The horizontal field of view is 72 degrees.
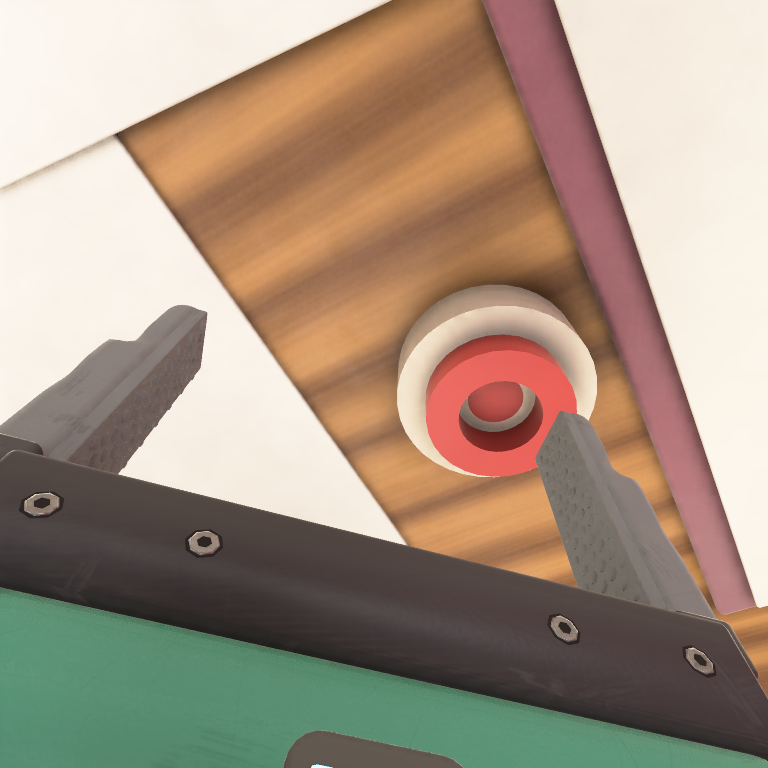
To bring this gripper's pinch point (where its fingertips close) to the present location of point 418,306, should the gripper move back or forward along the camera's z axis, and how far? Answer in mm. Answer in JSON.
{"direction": "forward", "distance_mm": 86}

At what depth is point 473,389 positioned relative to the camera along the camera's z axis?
22.1cm

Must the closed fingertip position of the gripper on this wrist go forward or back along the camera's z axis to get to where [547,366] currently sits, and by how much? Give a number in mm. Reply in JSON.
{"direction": "forward", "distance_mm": 50}

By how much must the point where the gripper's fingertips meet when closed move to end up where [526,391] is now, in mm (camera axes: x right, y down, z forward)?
(65, 2, 74)

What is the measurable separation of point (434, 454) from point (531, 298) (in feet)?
0.283

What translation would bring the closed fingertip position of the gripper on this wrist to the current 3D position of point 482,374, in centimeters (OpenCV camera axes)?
(4.2, -0.5, 5.3)

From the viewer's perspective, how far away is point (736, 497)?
0.278 metres

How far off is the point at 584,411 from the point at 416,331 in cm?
8.5

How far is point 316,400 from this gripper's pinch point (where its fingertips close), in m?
0.119

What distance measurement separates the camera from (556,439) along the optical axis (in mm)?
160

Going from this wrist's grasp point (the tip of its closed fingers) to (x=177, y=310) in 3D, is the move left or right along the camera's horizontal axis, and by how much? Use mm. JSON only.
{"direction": "left", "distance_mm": 57}

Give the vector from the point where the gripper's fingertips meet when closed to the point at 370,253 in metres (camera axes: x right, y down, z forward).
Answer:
(-0.005, -0.061, 0.075)

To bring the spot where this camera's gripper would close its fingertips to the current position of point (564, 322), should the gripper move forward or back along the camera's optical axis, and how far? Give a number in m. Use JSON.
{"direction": "forward", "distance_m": 0.060}

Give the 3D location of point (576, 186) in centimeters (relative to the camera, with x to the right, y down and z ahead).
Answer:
(7.8, -8.0, 21.5)

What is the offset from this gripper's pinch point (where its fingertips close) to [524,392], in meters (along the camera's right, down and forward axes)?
(0.064, 0.002, 0.074)

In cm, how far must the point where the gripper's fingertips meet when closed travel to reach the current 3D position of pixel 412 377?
7.4

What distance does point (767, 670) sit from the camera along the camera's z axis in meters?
0.366

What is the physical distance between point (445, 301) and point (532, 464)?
8.4 centimetres

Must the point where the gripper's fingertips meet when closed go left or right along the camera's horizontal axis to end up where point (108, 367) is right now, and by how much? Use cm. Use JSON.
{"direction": "left", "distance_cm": 6.0}

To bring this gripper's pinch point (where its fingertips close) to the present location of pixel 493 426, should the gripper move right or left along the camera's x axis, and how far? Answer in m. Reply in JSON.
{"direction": "right", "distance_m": 0.052}
